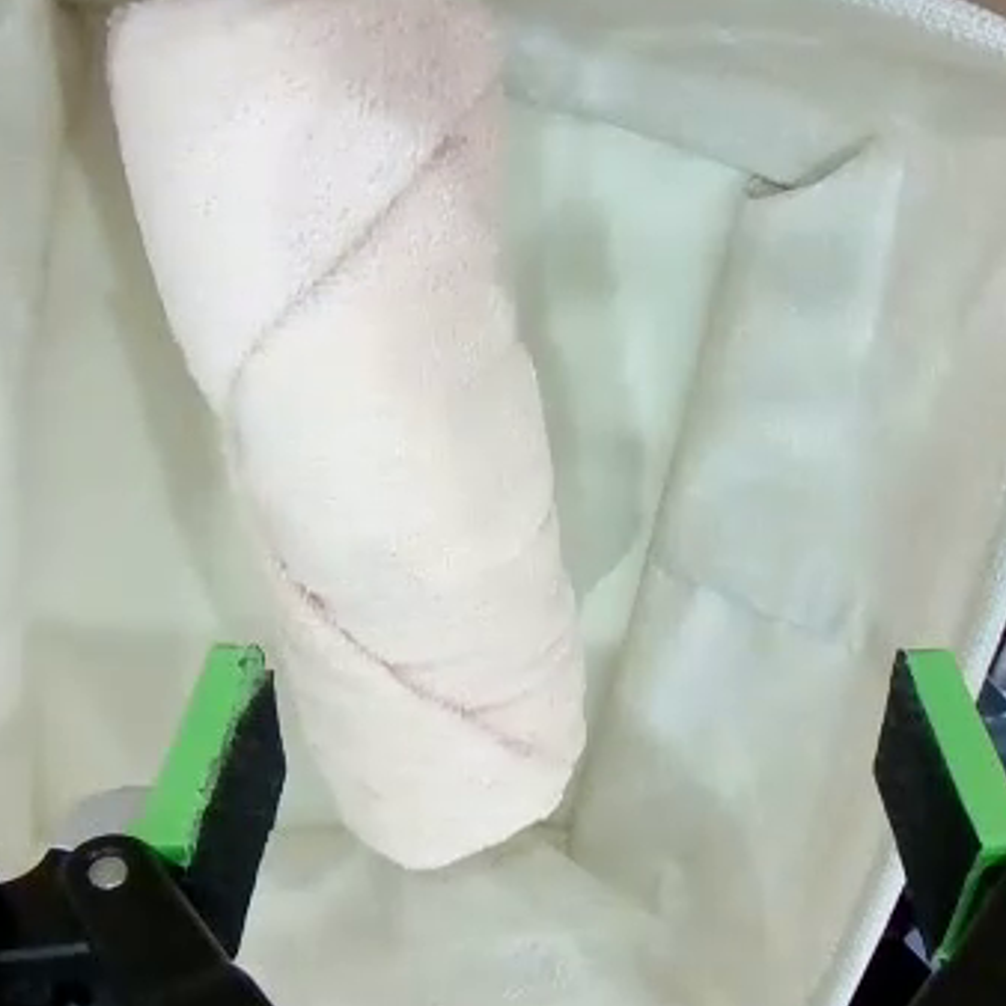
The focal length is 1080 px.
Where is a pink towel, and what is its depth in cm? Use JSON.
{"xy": [346, 421], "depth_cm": 19.5}
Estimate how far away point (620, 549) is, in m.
0.32
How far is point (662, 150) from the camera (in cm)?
27.4
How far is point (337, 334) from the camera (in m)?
0.19
